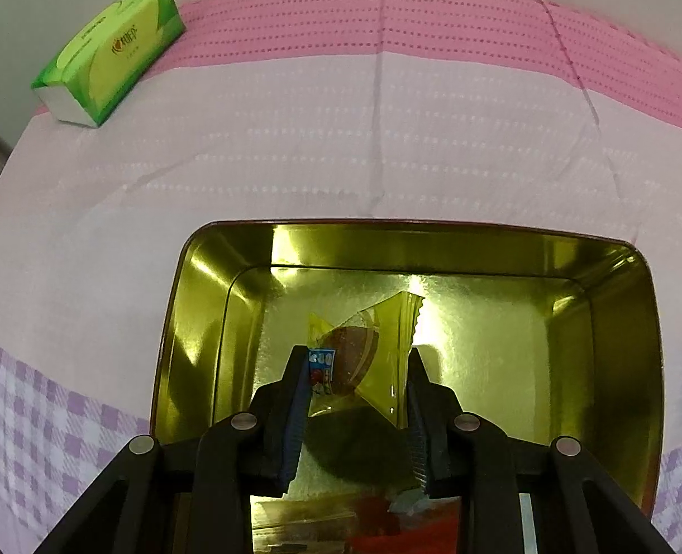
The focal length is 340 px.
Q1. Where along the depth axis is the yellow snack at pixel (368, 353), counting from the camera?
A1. Around 11.2 cm

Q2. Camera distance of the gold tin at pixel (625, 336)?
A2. Around 10.3 cm

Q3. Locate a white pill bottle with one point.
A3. Not visible

